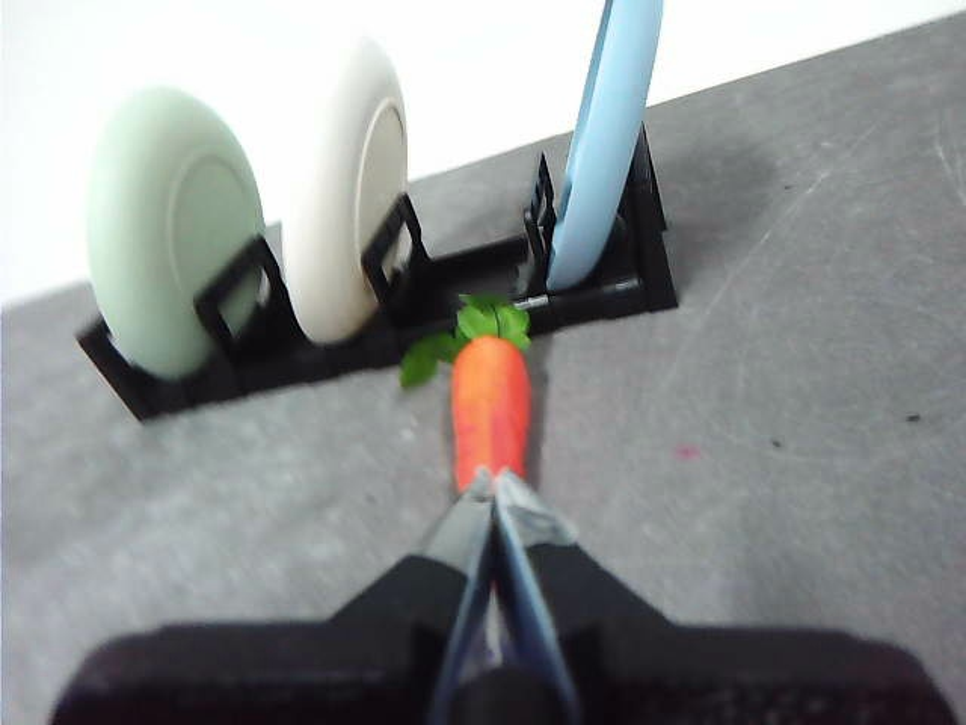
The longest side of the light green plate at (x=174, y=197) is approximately 16.7 cm.
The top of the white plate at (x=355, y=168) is 17.1 cm above the table.
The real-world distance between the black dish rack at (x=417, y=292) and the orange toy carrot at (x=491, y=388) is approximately 19.3 cm.
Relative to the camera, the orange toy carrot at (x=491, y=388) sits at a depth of 33.1 cm.
